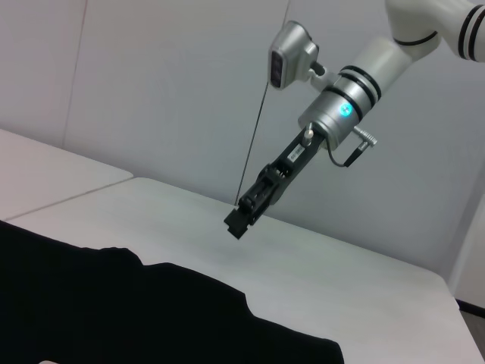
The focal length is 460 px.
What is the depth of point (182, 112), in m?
0.848
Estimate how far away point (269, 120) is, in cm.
81.6
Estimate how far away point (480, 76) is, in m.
0.740
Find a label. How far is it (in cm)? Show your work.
Pixel: (298, 149)
Edge pixels: (289, 160), (302, 146)
Size in the image = sqrt((302 - 289)^2 + (160 - 146)^2) = 19 px
True size: about 2.1 cm
Distance = focal length * true size / size in the image = 460 * 2.1 / 19 = 50.8 cm
